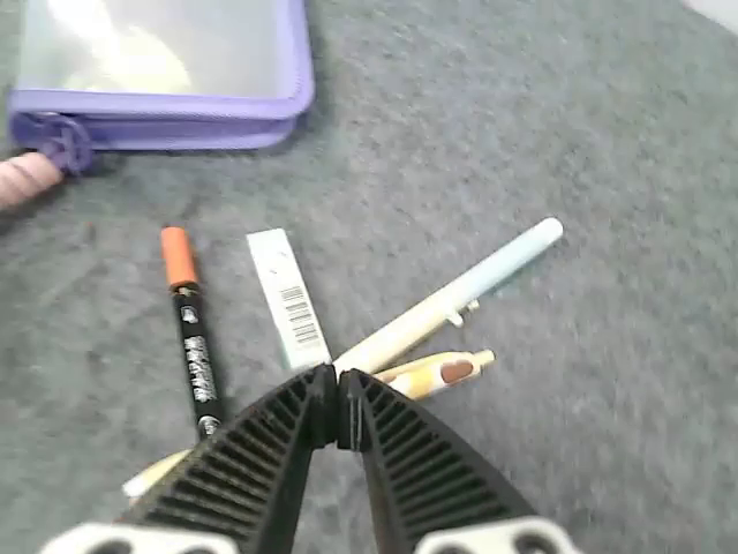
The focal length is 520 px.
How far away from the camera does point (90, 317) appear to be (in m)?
0.203

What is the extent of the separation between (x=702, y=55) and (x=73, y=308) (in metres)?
0.405

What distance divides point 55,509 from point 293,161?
169 mm

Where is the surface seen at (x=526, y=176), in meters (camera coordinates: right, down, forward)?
(0.078, -0.054, 0.276)

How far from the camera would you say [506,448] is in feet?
0.700

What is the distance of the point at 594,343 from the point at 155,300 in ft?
0.635

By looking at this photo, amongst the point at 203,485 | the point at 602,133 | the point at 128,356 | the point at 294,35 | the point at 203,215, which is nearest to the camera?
the point at 203,485

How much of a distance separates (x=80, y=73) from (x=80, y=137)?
5.1 cm

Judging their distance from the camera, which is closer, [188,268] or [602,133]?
[188,268]

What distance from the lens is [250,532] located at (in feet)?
0.255

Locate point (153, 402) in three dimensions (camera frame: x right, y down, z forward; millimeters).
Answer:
(-84, 46, 195)

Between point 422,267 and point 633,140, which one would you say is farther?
point 633,140

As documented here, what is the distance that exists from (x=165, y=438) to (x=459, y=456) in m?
0.136

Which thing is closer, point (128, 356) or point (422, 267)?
point (128, 356)

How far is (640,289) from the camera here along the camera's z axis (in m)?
0.259

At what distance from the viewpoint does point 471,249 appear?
25.0 centimetres

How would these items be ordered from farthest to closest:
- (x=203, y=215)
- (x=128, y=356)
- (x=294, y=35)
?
(x=294, y=35) > (x=203, y=215) > (x=128, y=356)

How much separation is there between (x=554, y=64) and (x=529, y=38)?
0.075 feet

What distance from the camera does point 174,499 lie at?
0.271 feet

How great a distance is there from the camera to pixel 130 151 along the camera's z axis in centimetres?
23.7

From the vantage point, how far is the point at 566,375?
23.2cm

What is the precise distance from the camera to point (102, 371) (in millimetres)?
196

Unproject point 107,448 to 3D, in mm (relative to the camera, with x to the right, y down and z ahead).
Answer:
(-97, 61, 186)
